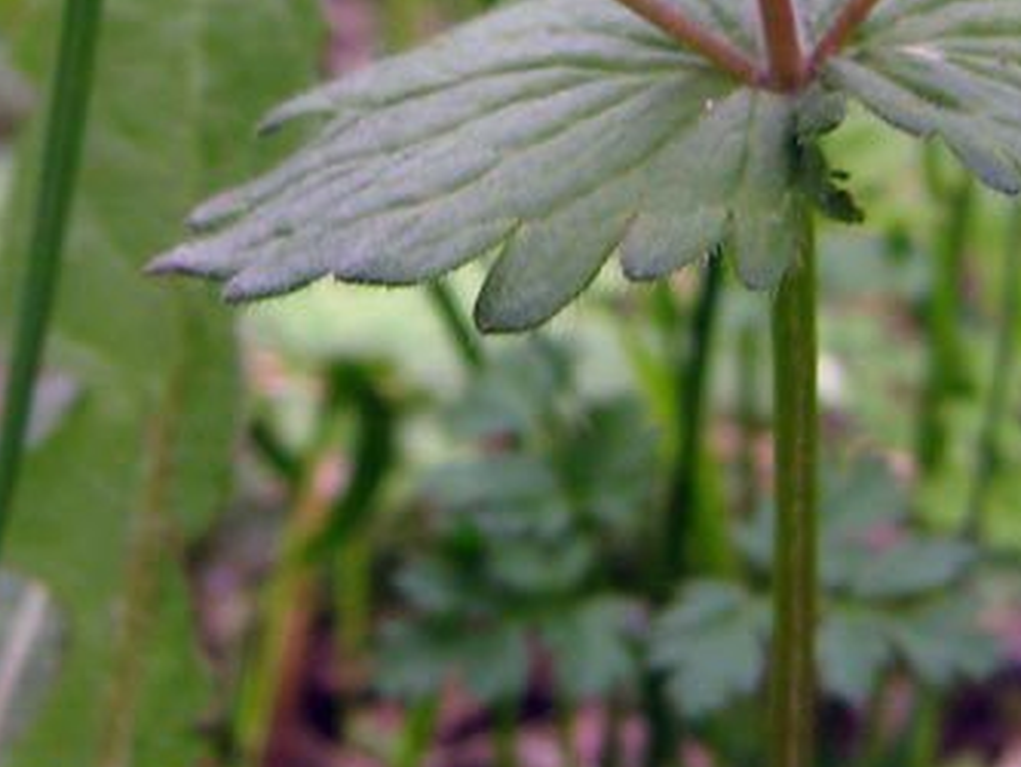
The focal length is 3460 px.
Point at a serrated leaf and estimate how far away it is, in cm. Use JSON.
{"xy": [528, 154], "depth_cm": 11.4}
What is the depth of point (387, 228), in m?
0.111
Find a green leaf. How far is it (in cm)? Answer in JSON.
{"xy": [139, 415], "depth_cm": 15.3}
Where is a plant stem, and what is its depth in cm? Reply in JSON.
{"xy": [19, 363], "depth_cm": 13.0}
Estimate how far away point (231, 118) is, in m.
0.150
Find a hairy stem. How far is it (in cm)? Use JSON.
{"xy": [795, 673], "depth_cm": 12.0}
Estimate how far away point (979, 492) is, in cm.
16.0
